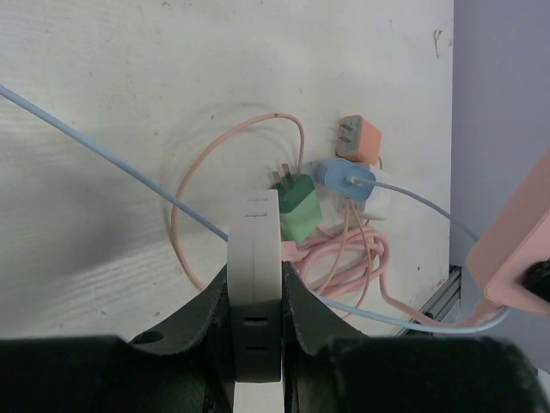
In image coordinates, the gripper lies on the following side of the white charger block located at (373, 208): left.
Horizontal direction the blue plug block located at (333, 171) must be moved in the image to align with the gripper: left.
